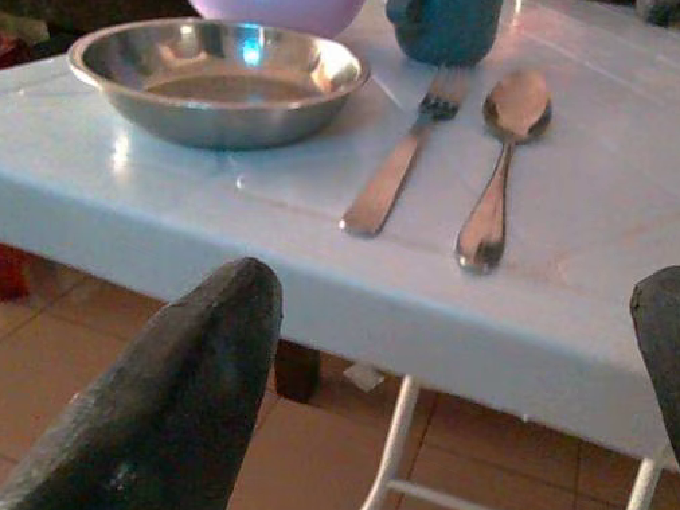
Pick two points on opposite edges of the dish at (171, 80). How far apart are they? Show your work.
Physical span ≈ 12.0 cm
Edges: (72, 72), (350, 96)
Span in pixels = sqrt((350 - 72)^2 + (96 - 72)^2) = 279 px
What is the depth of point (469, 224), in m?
0.214
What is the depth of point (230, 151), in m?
0.242
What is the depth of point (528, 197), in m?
0.239
